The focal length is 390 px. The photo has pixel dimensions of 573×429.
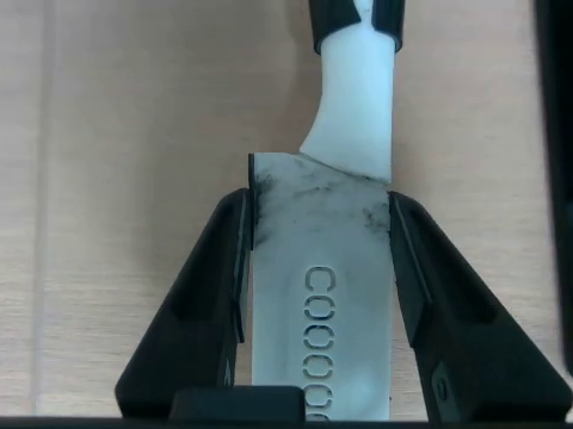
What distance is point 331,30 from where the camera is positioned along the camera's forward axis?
127mm

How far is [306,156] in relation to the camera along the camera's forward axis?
12.8 cm

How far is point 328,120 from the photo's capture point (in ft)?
0.419

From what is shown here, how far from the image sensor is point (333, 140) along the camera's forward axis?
4.99 inches

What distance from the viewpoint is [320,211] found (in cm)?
12.2

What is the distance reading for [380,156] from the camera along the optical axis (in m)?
0.124

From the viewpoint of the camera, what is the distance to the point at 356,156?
12.5 cm

